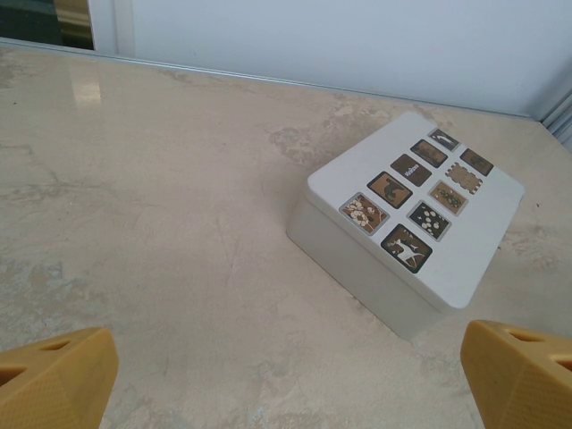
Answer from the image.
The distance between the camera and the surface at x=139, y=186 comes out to 382mm.
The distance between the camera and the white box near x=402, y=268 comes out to 298mm.
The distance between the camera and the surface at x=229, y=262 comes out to 352mm.
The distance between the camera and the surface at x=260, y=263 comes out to 361mm.
